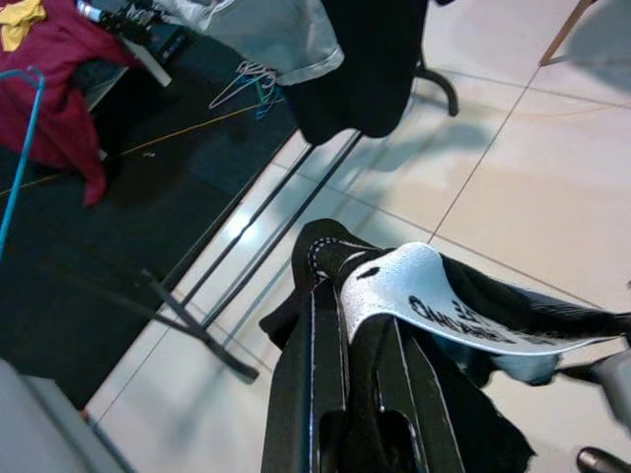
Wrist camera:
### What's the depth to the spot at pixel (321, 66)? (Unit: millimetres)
Measured from the camera, the spot at pixel (321, 66) is 664 mm away.

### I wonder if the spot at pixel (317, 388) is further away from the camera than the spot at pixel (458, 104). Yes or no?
No.

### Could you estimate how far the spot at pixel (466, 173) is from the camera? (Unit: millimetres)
The spot at pixel (466, 173) lies at roughly 1160 mm from the camera.

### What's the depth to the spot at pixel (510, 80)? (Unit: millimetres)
The picture puts the spot at pixel (510, 80) at a depth of 1260 mm.

